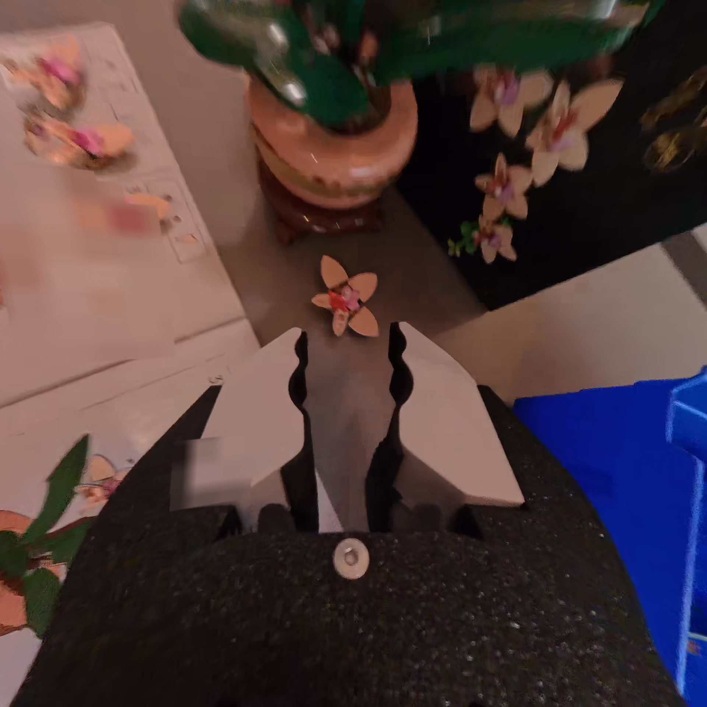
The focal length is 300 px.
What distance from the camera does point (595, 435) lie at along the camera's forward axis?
0.463 ft

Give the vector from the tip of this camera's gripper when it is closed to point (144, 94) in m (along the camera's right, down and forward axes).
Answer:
(-0.128, -0.151, 0.041)

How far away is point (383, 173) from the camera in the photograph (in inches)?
5.44

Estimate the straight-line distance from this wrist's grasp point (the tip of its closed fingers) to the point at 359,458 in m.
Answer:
0.088

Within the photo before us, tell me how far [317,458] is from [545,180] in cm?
18.6

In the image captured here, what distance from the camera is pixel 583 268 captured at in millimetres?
148

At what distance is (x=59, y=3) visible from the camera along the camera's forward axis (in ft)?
0.589

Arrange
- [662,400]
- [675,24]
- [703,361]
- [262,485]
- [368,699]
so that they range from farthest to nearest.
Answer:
[703,361] → [662,400] → [675,24] → [262,485] → [368,699]

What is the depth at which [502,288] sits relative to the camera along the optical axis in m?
0.195

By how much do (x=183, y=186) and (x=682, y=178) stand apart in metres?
0.237

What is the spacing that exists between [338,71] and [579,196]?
113 millimetres

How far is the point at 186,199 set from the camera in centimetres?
18.2

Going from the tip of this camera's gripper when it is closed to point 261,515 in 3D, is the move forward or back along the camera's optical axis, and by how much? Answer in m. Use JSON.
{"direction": "back", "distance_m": 0.085}

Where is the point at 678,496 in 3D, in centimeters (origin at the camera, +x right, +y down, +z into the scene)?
(11.3, 4.9, 10.3)

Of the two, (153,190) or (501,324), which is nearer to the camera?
(153,190)

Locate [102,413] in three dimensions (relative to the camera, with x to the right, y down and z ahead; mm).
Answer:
(-134, 32, 158)

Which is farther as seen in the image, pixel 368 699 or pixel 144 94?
pixel 144 94

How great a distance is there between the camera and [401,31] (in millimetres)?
98

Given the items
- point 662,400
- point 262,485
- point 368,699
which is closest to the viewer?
point 368,699

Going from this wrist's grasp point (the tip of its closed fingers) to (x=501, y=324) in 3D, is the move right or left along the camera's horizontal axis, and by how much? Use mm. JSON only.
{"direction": "right", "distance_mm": 113}

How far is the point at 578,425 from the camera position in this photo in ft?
0.497

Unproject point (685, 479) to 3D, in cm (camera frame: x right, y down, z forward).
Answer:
(11.4, 4.4, 10.2)

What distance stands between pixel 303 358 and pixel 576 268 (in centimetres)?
14.4

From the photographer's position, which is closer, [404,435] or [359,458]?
[404,435]

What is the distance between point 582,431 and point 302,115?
0.646 feet

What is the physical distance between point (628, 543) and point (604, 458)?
1.32 inches

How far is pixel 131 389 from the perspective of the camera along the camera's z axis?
162mm
